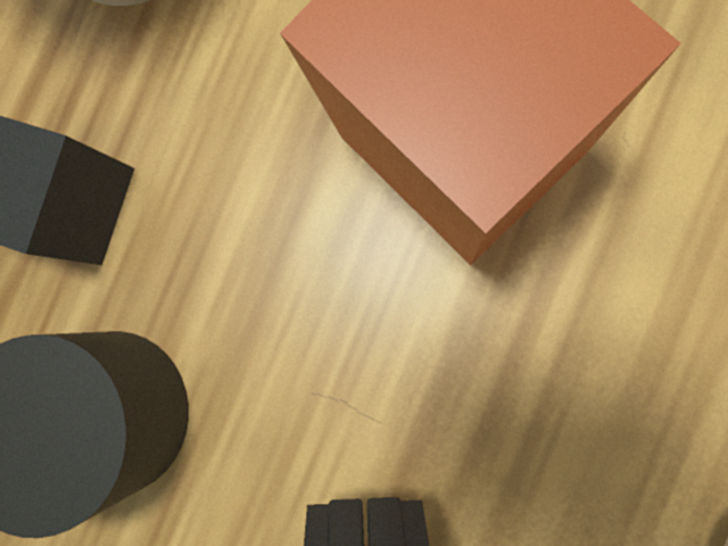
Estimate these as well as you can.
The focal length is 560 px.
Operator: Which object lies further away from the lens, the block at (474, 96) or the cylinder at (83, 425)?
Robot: the cylinder
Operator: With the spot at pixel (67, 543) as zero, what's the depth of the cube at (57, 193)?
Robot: -0.8 inches
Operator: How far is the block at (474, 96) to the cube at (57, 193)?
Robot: 4.1 inches
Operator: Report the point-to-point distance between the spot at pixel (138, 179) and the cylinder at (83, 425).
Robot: 2.8 inches
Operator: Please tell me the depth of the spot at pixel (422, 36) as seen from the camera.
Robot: 3.7 inches
